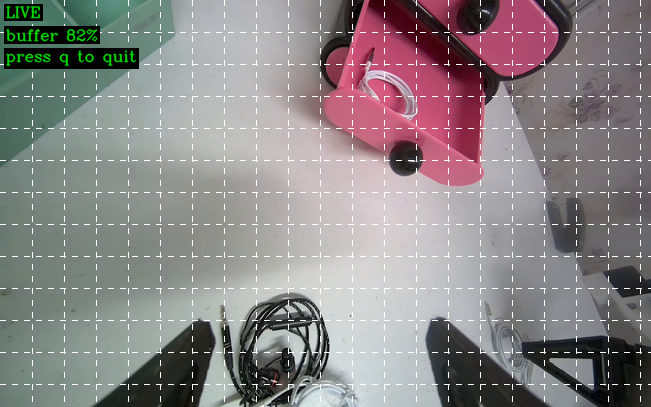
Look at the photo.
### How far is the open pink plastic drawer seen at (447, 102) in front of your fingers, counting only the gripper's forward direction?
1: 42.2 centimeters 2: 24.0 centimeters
2: 24.0 centimeters

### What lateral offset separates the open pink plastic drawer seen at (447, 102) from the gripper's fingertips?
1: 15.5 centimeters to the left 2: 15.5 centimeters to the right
2: 15.5 centimeters to the right

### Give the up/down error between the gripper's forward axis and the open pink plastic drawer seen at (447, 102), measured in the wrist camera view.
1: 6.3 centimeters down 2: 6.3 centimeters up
2: 6.3 centimeters up

